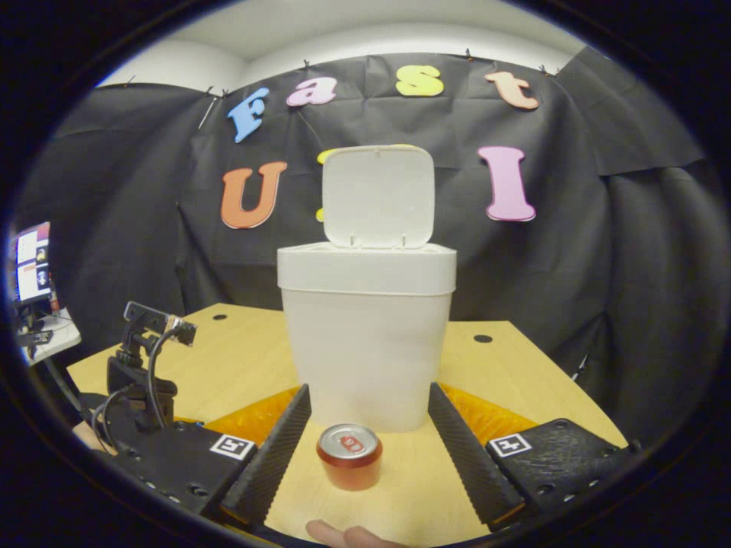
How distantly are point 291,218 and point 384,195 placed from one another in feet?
1.72

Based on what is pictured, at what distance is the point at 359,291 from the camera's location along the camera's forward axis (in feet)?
0.76

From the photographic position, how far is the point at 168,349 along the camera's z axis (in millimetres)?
452

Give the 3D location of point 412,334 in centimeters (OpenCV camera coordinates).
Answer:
(4.6, 6.8, 23.2)

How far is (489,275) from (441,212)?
270 mm

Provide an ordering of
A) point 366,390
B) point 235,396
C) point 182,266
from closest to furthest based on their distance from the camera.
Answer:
point 366,390 → point 235,396 → point 182,266

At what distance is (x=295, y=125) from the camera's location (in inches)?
30.80

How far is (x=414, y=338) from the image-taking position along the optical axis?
233 mm

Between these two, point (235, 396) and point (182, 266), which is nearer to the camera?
point (235, 396)

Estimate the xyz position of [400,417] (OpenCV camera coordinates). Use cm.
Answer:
(4.5, 21.2, 26.4)

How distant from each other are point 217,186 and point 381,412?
3.646ft

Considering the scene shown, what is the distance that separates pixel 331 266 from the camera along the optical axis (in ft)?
0.76

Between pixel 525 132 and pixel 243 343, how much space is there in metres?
1.16

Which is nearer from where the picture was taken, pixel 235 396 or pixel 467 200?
pixel 235 396

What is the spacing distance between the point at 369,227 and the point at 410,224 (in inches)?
2.69

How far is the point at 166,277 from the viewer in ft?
2.71

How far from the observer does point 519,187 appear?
0.61 metres

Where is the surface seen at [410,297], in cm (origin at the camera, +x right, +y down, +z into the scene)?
(4.2, 2.5, 22.4)

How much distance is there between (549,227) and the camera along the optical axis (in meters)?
0.61

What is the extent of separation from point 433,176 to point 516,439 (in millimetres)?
401

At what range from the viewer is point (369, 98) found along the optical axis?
711 mm

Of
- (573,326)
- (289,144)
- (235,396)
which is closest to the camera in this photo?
(235,396)
